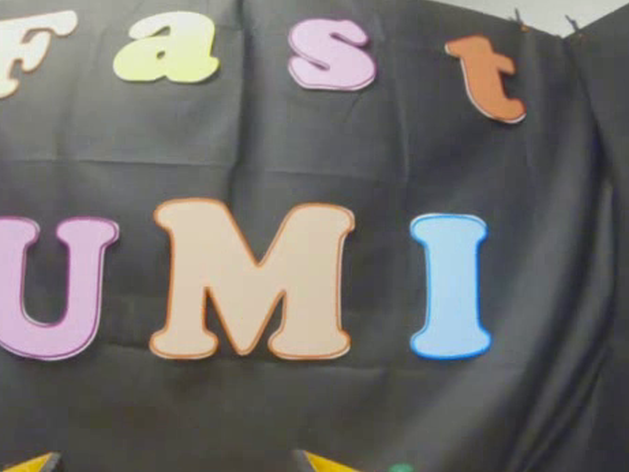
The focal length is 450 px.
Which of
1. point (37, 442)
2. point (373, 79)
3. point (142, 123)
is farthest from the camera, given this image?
point (373, 79)

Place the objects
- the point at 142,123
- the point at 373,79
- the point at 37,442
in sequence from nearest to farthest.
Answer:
the point at 37,442 → the point at 142,123 → the point at 373,79

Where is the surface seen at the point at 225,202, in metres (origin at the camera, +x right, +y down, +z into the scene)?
(-0.173, -0.077, 0.872)

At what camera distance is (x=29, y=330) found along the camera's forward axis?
70.4cm

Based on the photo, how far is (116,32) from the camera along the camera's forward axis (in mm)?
983

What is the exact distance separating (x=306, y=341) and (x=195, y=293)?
229mm

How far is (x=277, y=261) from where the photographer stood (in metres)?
0.842

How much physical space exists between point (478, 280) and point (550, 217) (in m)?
0.279

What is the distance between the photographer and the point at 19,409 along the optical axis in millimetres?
656

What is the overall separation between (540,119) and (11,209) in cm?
132.1

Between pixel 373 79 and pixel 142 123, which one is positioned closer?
pixel 142 123

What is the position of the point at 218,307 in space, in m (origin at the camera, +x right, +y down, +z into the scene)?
(-0.173, 0.150, 0.795)

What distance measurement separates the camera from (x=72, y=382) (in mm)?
698

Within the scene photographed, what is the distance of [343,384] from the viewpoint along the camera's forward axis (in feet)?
2.593

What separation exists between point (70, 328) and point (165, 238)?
272mm

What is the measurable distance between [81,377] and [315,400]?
17.48 inches

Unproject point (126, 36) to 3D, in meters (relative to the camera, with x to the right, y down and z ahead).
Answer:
(-0.439, -0.614, 0.983)

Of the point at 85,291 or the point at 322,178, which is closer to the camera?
the point at 85,291

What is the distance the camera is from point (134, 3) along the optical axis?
103.3 centimetres

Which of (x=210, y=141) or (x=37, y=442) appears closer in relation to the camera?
(x=37, y=442)

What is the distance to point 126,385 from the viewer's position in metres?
0.718

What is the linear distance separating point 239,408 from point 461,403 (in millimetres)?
440

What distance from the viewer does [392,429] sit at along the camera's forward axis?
779mm
